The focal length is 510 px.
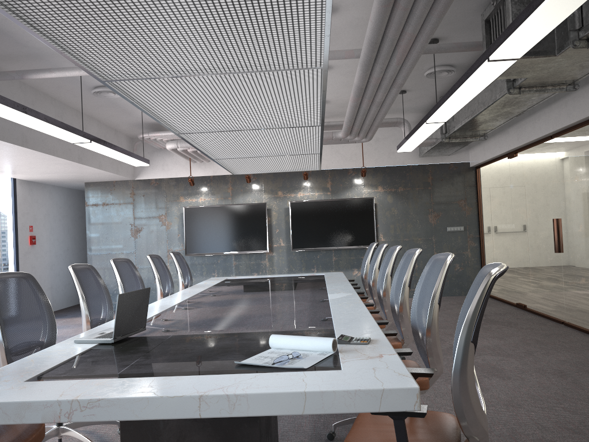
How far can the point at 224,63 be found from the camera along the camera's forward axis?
9.52ft

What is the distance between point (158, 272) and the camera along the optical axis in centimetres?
594

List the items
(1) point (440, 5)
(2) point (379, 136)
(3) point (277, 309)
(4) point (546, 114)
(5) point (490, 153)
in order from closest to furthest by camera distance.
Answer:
(1) point (440, 5) → (3) point (277, 309) → (4) point (546, 114) → (5) point (490, 153) → (2) point (379, 136)

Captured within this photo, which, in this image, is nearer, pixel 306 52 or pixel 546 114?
pixel 306 52

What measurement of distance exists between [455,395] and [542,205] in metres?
5.84

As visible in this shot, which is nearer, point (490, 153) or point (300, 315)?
point (300, 315)

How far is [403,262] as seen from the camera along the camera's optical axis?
4147 mm

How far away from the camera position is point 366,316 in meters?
3.41

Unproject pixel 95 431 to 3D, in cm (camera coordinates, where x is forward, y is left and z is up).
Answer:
(361, 141, -149)

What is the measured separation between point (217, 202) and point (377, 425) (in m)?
7.97

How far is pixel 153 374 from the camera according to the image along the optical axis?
87.0 inches

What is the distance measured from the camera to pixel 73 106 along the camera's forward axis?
7.50m

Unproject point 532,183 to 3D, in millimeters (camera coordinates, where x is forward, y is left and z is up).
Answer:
(7284, -3396, 538)

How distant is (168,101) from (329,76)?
11.3 ft

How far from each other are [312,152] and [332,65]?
1.08 meters

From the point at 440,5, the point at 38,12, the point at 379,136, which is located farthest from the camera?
the point at 379,136

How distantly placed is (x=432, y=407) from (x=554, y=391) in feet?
3.39

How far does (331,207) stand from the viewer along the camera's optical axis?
9705 millimetres

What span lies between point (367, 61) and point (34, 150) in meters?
4.44

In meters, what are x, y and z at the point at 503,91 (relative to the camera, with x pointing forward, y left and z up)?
(5.37, -2.20, 1.37)

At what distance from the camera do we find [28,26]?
2.25 m

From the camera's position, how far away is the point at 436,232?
9731mm

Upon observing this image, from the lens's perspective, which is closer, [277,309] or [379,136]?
[277,309]
